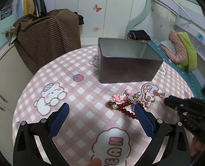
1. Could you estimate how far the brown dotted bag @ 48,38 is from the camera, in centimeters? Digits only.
40.0
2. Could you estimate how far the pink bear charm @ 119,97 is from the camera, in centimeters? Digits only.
15.2
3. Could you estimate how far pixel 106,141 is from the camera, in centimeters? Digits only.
10.4
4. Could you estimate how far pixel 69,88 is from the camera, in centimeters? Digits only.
16.4
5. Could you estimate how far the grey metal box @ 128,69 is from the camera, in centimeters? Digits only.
15.2
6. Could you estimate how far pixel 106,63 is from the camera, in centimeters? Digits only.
13.6
